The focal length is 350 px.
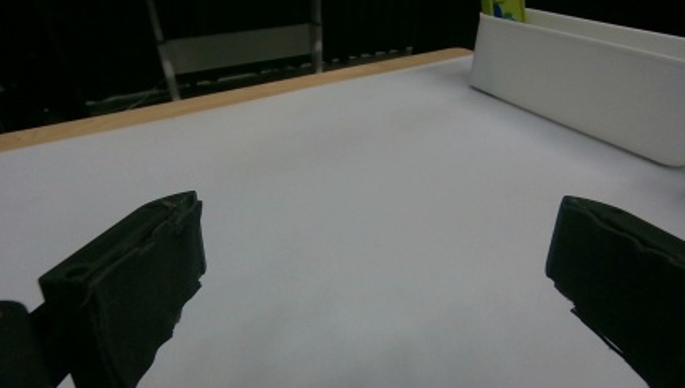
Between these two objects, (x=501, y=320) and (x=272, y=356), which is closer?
(x=272, y=356)

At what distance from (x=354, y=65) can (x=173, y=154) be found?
2.423 m

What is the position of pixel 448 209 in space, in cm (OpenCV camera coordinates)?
(8.5, 1.2, 28.1)

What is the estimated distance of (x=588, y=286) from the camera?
3.13 inches

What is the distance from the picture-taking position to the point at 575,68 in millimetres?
370

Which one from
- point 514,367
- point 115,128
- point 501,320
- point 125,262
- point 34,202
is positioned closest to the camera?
point 125,262

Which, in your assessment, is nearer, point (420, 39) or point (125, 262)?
point (125, 262)

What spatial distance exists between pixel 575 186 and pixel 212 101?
0.446m

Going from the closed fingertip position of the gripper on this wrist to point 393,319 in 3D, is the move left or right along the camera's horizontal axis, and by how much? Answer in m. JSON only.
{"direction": "right", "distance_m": 0.020}

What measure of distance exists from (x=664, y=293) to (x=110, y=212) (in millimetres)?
314

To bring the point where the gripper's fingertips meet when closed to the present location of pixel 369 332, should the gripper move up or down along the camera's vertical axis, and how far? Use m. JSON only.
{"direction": "down", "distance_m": 0.069}

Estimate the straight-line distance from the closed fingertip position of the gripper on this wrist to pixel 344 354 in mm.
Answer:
105

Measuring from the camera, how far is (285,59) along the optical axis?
2229mm

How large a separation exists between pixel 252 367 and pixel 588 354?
0.179 m

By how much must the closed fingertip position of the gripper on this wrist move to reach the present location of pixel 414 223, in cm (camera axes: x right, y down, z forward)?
(4.5, 1.5, 15.4)

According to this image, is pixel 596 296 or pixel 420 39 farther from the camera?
pixel 420 39

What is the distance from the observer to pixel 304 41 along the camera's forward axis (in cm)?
185.7

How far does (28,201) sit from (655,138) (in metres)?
0.557

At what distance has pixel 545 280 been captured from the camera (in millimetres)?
227

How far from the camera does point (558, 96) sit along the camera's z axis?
0.396m

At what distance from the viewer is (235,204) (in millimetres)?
280

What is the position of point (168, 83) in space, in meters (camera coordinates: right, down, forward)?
(-0.787, -0.503, 1.579)

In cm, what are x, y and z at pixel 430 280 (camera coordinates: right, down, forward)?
(5.6, 5.5, 22.5)

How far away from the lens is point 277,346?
18.7 cm

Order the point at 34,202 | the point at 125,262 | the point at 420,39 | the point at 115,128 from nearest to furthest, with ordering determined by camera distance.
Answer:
the point at 125,262, the point at 34,202, the point at 115,128, the point at 420,39

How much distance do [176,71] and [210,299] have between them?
5.521 feet

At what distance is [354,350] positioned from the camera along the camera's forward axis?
0.614ft
